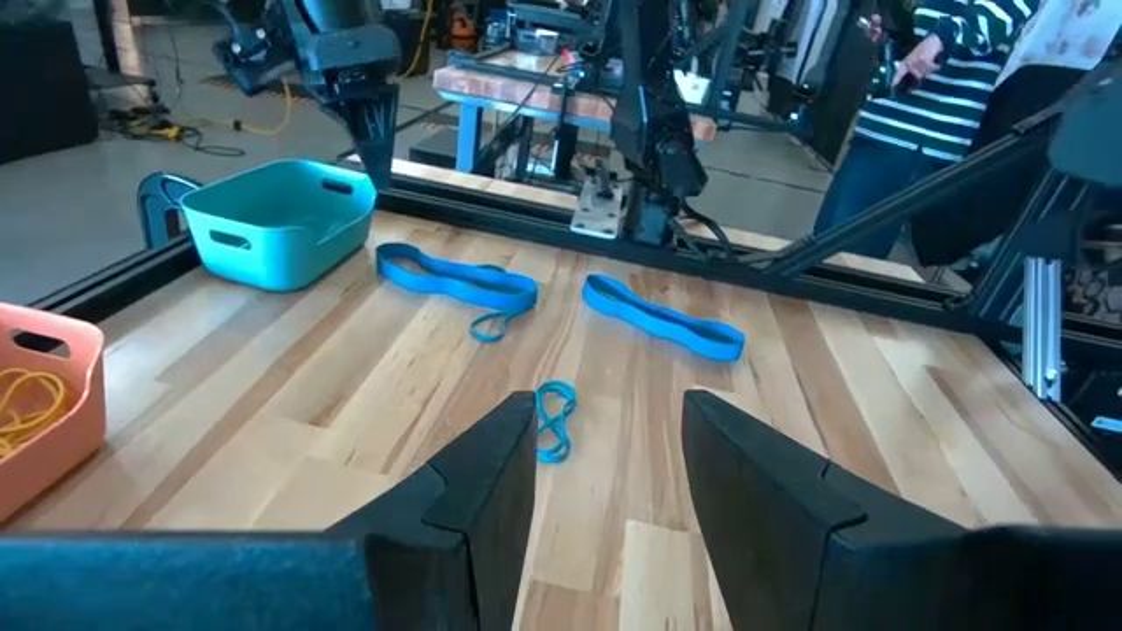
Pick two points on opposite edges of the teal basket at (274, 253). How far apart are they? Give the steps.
Physical span ~ 15.5 cm
Edge pixels: (200, 255), (375, 194)
Span in the image = sqrt((375 - 200)**2 + (255 - 194)**2) = 185 px
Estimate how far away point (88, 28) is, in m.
3.391
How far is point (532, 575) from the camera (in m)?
0.269
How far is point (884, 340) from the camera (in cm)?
54.4
